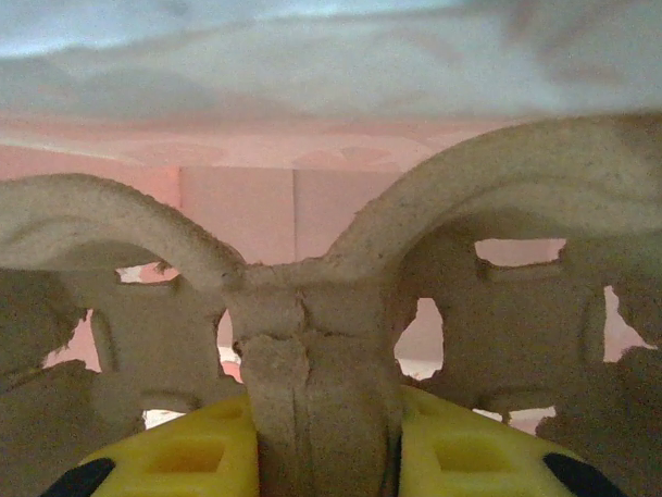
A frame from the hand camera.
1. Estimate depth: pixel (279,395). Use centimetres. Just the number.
6.7
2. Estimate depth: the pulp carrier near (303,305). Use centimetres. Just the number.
7.0
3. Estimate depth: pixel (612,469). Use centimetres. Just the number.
9.9
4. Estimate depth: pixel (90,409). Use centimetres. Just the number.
11.9
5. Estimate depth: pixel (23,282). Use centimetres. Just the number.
10.8
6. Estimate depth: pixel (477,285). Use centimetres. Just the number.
9.8
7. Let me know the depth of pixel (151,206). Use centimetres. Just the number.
6.6
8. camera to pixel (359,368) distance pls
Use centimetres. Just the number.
6.9
